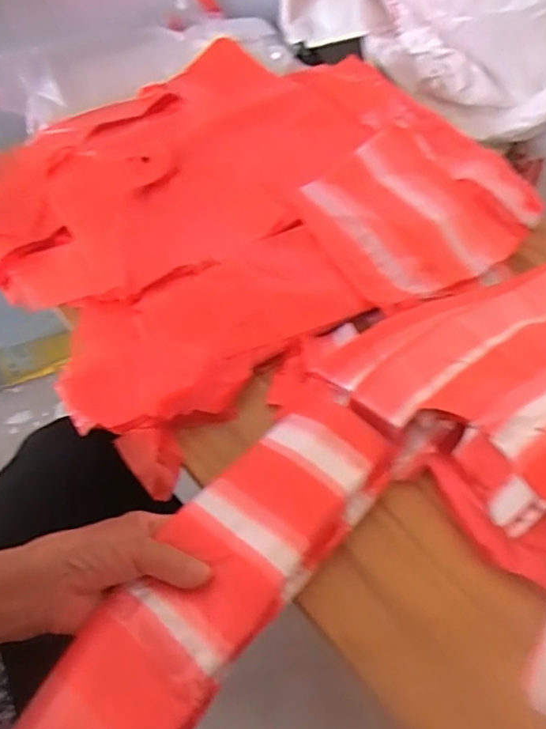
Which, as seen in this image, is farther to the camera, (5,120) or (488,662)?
(5,120)

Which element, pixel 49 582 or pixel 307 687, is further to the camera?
pixel 307 687

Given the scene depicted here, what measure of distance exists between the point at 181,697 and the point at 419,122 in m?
0.62

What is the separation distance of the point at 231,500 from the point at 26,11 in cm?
73.2

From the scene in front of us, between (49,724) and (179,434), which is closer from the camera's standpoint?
(49,724)

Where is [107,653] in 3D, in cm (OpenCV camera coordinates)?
(-10.0, 17.4, 36.3)

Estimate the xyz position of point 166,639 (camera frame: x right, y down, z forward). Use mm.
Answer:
(-66, 170, 373)

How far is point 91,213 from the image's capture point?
65.0 cm

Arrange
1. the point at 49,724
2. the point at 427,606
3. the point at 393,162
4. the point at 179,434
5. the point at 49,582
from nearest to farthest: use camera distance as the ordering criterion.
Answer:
the point at 49,724, the point at 49,582, the point at 427,606, the point at 179,434, the point at 393,162

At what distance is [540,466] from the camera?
1.343ft

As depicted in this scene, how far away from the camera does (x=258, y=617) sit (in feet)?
1.26

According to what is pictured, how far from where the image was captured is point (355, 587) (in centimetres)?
42.9

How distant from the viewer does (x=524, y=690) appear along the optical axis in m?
0.39

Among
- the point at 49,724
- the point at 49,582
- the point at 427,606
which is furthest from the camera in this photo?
the point at 427,606

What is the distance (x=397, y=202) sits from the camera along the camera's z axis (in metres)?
0.63

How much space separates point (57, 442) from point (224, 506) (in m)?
0.20

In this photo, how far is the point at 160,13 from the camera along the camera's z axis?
0.80 meters

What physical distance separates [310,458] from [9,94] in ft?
1.98

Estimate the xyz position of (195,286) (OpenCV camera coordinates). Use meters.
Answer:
(-0.073, -0.073, 0.561)

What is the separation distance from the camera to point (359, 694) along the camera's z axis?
2.542ft

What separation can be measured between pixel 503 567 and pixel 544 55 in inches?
24.60

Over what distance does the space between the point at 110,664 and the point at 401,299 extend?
1.239 ft

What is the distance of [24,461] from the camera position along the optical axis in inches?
20.86
